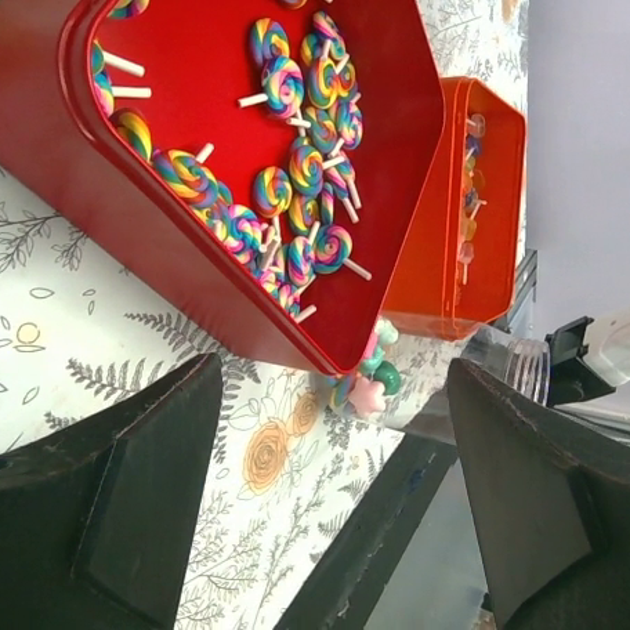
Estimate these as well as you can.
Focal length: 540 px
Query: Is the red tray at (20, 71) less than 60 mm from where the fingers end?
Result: no
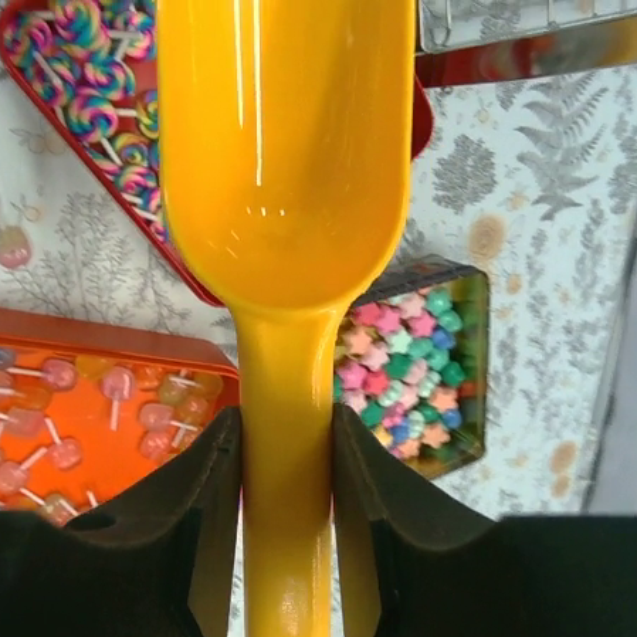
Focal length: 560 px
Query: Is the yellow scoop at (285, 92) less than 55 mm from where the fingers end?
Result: no
